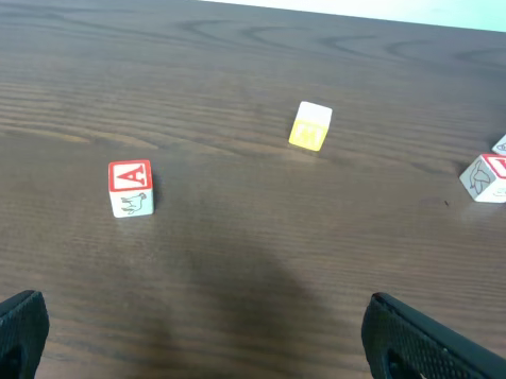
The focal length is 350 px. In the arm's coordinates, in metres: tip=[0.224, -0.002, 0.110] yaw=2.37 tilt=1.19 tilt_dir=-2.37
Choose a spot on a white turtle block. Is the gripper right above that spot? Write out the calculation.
White turtle block: at (493, 177)
Going straight down, the gripper lands: below the picture
Offset right in the picture ≈ 0.250 m
Offset up in the picture ≈ 0.158 m
Picture right, in the arm's axes = (cos(yaw), sin(yaw)) = (cos(2.37), sin(2.37)) = (-0.717, 0.697)
Picture up, in the arm's axes = (-sin(yaw), cos(yaw)) = (-0.697, -0.717)
Move = offset right * picture right + offset up * picture up = 0.250 * (-0.717, 0.697) + 0.158 * (-0.697, -0.717) = (-0.289, 0.061) m
New position = tip + move = (0.224, -0.002) + (-0.289, 0.061) = (-0.065, 0.059) m
Distance to move = sqrt((-0.289)^2 + 0.061^2) = 0.295 m
Lined up (within 0.02 m)? 0.295 >= 0.02, so no
